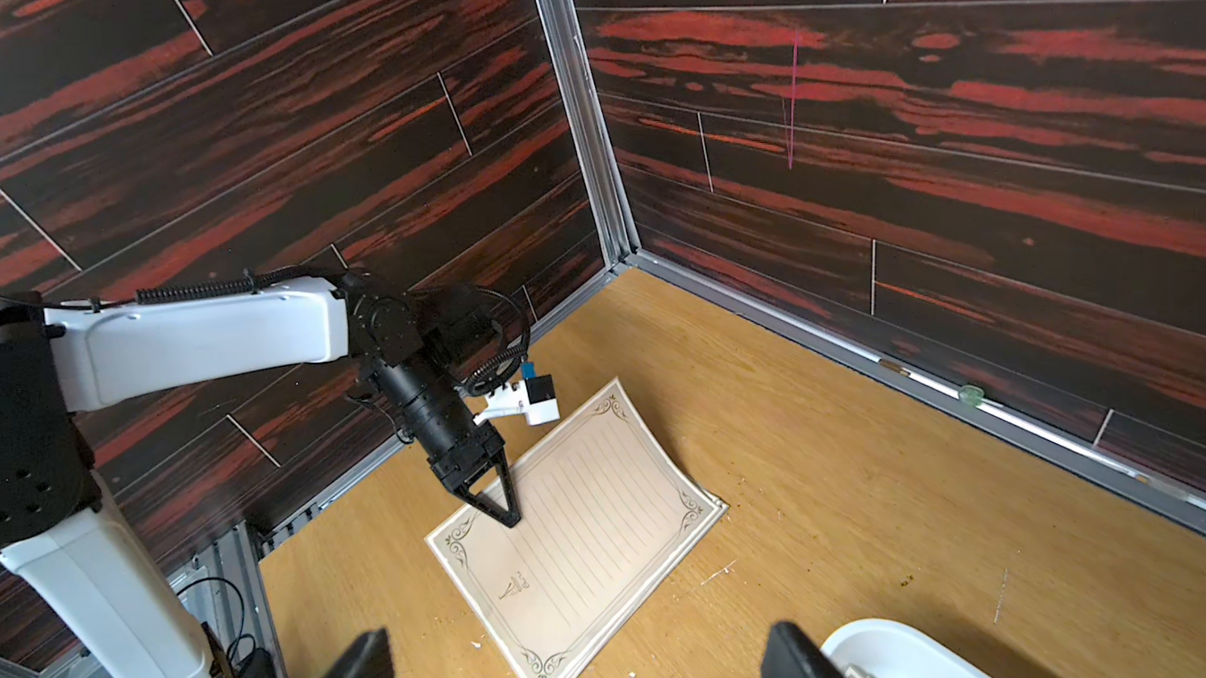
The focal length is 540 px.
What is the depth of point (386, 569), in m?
0.66
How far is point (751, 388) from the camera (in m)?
0.68
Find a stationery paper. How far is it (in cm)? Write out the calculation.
Location: (556, 578)
Opposite edges: (485, 624), (671, 461)
Size in pixels = √((671 - 485)² + (624 - 461)²) = 247 px
Actual size ≈ 26.6 cm
Distance from the camera = focal length × actual size / size in pixels = 540 × 26.6 / 247 = 58.2 cm
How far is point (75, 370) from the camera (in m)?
0.34
